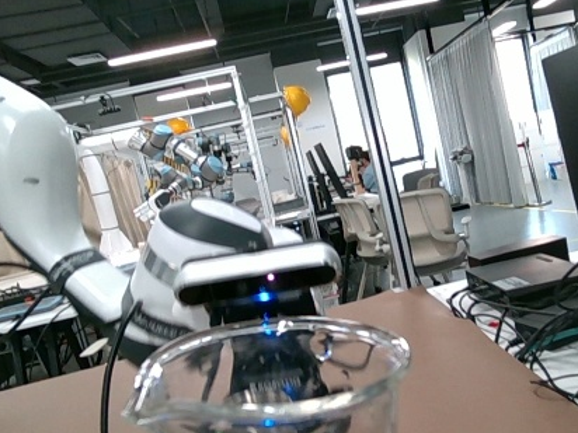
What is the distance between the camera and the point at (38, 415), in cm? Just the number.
109.5
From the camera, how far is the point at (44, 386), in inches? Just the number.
51.6
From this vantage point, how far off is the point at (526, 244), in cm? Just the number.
126.8
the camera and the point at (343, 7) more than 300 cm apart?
No
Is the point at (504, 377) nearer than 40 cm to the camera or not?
No
